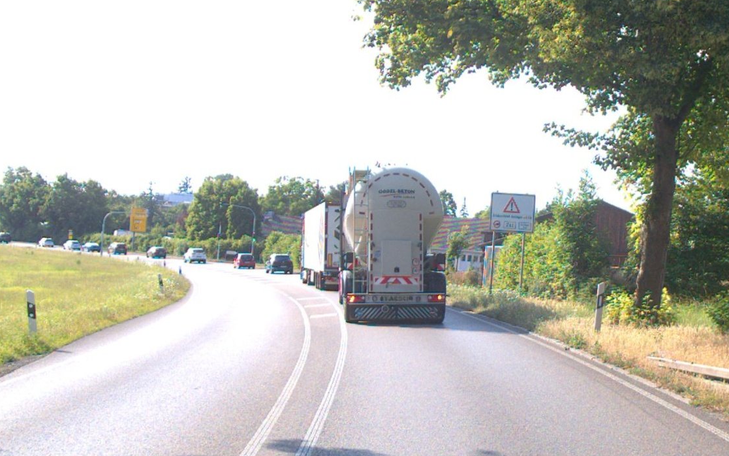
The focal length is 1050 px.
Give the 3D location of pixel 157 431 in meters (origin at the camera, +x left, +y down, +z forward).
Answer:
(1.85, 1.74, 9.68)

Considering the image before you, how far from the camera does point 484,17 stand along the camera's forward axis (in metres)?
16.9

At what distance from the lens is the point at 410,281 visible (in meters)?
25.7

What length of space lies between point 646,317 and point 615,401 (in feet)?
29.8

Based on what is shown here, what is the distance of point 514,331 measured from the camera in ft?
76.9

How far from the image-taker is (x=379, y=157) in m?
26.3

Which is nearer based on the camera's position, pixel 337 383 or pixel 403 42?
pixel 337 383

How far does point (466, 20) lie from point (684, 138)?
17.2ft

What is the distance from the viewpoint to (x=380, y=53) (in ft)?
65.9

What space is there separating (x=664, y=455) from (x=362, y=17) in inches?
449

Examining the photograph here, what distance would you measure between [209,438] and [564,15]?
30.3 feet

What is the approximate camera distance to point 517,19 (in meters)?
17.9

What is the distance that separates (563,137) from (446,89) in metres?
3.57

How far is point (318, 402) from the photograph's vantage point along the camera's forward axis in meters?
11.7

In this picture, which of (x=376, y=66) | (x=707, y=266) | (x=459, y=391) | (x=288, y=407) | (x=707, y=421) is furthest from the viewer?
(x=707, y=266)

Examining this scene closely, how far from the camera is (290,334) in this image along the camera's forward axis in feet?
72.6

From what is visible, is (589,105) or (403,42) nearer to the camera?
(403,42)

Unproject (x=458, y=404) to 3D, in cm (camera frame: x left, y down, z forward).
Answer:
(-102, 183, 1140)

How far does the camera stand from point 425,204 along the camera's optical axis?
85.8 ft

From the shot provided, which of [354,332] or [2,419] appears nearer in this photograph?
[2,419]

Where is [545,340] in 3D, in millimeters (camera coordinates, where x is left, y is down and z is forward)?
(-3569, 2108, 20488)

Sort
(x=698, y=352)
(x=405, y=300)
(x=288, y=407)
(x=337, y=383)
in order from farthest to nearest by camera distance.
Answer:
(x=405, y=300)
(x=698, y=352)
(x=337, y=383)
(x=288, y=407)

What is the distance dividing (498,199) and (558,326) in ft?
47.6
